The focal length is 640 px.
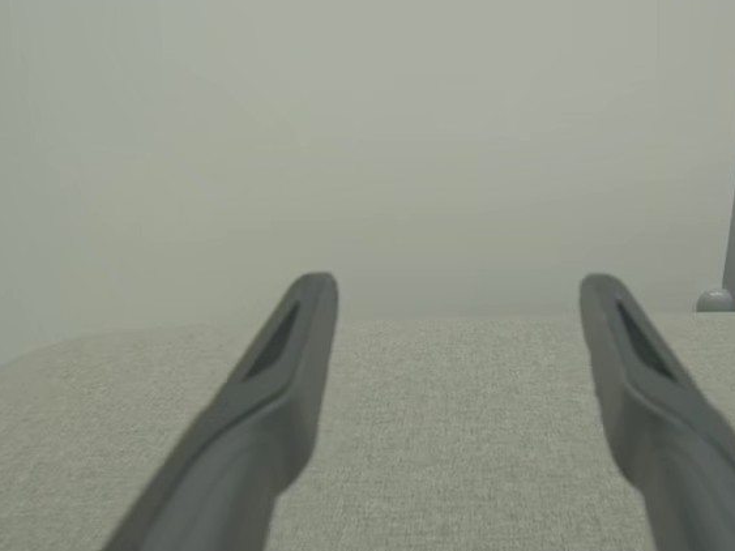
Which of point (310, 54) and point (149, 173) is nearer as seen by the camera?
point (310, 54)

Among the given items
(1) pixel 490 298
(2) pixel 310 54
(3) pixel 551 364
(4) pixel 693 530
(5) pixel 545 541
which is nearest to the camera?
(4) pixel 693 530

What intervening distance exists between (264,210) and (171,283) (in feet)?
0.521

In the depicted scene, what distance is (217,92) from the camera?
712mm

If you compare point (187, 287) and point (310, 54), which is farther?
point (187, 287)

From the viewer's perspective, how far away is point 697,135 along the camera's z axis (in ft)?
2.062

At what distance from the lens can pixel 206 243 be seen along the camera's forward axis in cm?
79.7

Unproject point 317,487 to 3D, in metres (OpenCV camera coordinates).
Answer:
(-0.022, 0.097, 0.308)

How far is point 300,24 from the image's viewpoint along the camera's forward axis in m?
0.662

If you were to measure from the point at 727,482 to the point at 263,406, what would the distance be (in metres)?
0.053

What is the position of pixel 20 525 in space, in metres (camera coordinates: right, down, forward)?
(-0.155, 0.113, 0.322)

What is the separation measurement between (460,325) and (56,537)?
0.251 m

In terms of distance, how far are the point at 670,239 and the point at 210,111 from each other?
526 mm

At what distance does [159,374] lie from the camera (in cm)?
44.5

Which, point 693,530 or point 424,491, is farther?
point 424,491

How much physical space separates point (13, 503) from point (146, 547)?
31.7 cm

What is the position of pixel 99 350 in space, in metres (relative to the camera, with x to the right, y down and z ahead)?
(-0.189, 0.053, 0.502)

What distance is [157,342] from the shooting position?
1.636ft

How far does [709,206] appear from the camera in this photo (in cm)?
65.8

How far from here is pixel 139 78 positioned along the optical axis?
0.722m

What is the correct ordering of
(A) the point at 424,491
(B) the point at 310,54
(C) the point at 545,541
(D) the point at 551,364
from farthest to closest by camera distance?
(B) the point at 310,54 → (D) the point at 551,364 → (A) the point at 424,491 → (C) the point at 545,541

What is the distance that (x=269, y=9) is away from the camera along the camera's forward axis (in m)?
0.663
